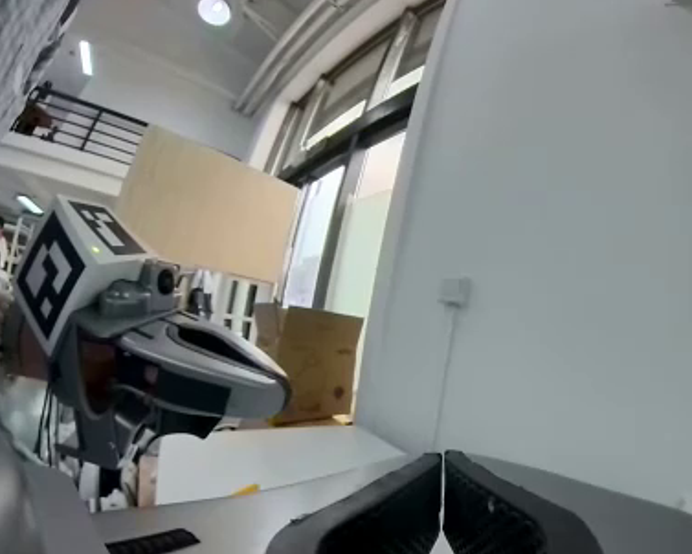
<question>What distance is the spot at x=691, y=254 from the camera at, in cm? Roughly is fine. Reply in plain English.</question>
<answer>Looks like 29 centimeters.</answer>
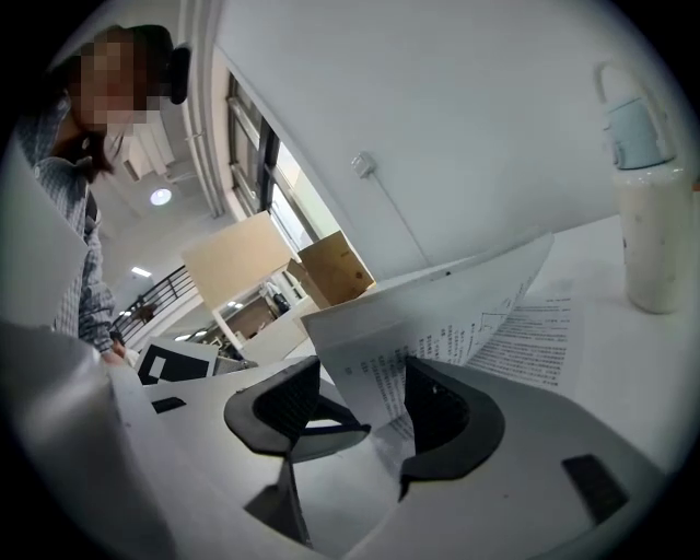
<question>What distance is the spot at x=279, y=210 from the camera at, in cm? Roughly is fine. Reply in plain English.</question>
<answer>Looks like 227 centimeters.</answer>
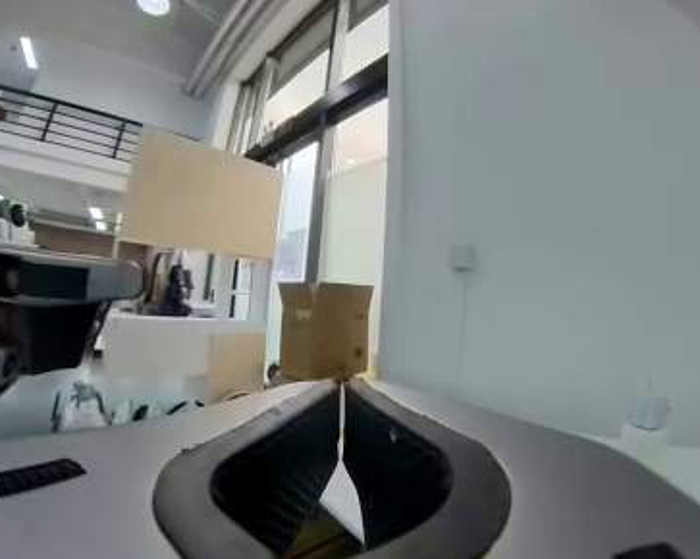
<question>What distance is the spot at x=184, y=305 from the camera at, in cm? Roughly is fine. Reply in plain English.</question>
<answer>Looks like 325 centimeters.</answer>
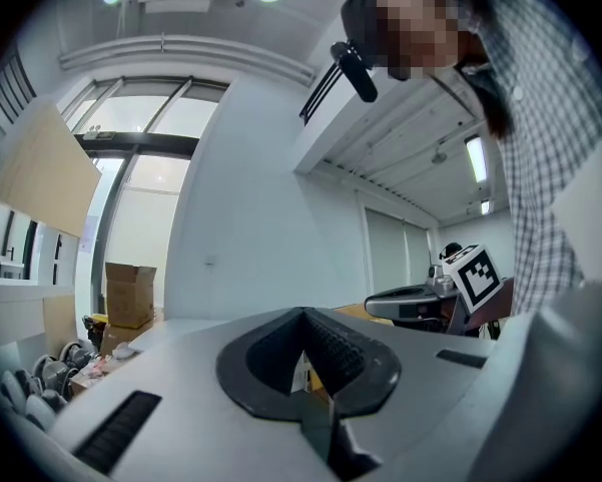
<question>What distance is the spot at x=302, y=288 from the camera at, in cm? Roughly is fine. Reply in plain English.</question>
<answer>Looks like 154 centimeters.</answer>
